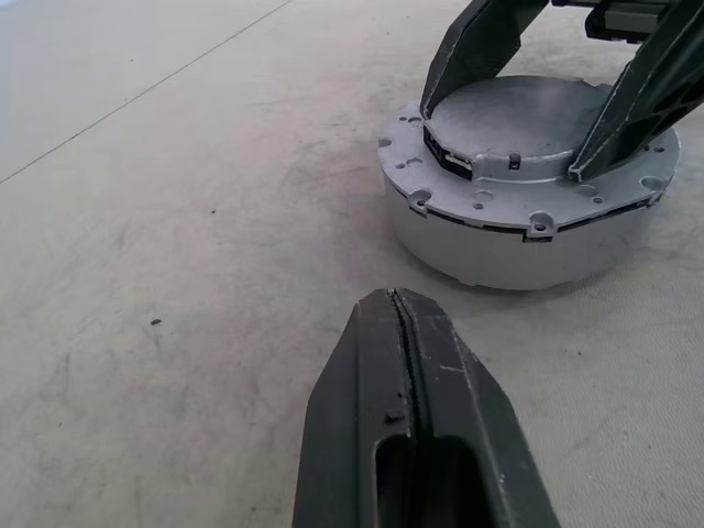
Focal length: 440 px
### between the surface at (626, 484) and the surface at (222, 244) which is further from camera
The surface at (222, 244)

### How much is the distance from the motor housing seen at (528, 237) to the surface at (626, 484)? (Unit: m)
About 0.061 meters

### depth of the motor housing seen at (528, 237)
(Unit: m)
About 0.112 meters

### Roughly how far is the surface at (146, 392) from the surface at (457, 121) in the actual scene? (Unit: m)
About 0.126 meters

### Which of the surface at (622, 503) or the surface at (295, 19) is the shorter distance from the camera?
The surface at (622, 503)

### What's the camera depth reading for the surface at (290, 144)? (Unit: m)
About 0.209 meters

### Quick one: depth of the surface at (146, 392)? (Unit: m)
About 0.127 meters

